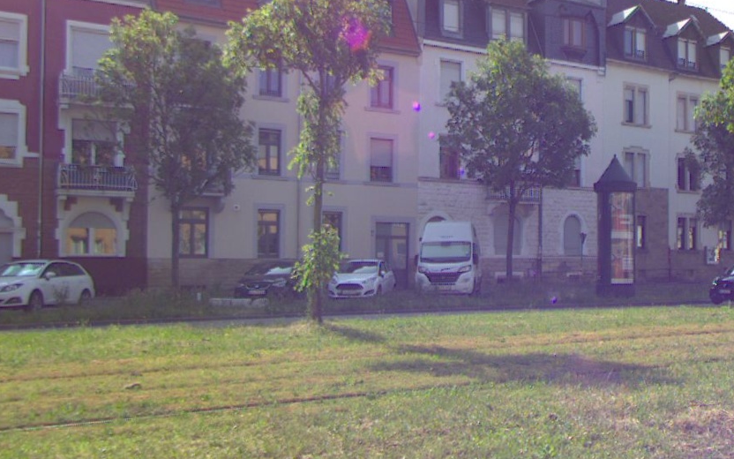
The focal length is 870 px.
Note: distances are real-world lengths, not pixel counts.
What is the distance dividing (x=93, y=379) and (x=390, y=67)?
32726 millimetres

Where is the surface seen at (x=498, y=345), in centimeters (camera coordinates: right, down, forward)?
(183, 155, 1198)

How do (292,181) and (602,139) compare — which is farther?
(602,139)

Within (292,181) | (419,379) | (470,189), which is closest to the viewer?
(419,379)

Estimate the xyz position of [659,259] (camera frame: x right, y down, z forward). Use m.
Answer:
(16.59, 1.65, 47.43)

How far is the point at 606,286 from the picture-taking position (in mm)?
31057

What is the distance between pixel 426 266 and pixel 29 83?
1649cm

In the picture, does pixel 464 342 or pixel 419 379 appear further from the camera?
pixel 464 342

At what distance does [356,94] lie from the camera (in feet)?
132

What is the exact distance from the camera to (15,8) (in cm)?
3444

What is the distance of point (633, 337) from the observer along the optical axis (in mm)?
12566

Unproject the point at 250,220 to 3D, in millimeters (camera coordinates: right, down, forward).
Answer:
(-4755, -371, 37855)

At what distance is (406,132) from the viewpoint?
135 feet

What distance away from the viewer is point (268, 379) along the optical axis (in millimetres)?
9156

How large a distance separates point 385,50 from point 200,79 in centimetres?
1520

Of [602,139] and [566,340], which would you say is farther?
[602,139]

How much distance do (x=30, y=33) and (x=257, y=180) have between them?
9.77 metres

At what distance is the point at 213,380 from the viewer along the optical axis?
9.35 m

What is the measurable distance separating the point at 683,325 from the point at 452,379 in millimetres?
7212

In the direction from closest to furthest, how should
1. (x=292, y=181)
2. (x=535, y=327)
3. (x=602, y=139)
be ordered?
(x=535, y=327) → (x=292, y=181) → (x=602, y=139)

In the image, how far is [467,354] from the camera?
10921mm

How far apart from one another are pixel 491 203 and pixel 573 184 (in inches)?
202

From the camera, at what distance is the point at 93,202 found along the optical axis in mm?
35345
